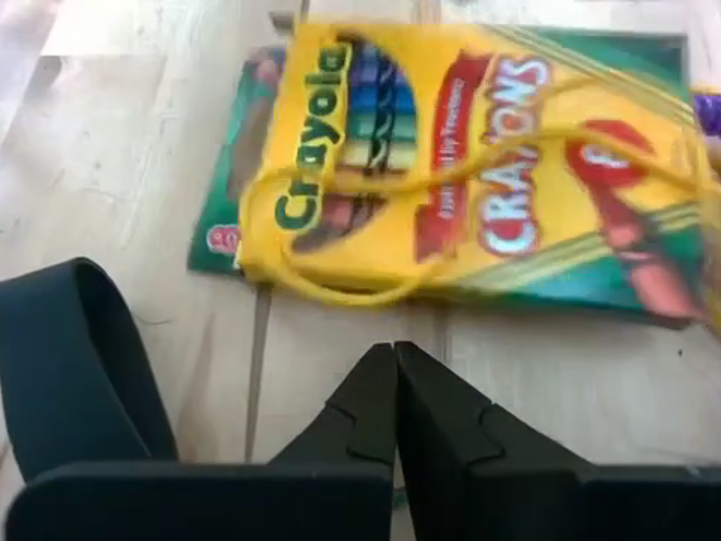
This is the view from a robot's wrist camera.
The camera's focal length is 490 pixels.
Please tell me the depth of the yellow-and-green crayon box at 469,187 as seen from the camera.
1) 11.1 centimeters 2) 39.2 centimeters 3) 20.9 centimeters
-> 1) 11.1 centimeters
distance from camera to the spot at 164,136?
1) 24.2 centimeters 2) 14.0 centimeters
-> 2) 14.0 centimeters
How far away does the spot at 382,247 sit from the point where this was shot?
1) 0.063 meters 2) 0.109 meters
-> 2) 0.109 meters
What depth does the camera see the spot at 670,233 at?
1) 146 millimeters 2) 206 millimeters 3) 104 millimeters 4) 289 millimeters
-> 3) 104 millimeters
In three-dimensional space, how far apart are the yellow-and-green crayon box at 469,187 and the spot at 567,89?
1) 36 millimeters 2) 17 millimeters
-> 1) 36 millimeters
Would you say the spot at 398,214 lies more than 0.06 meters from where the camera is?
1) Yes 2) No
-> 1) Yes
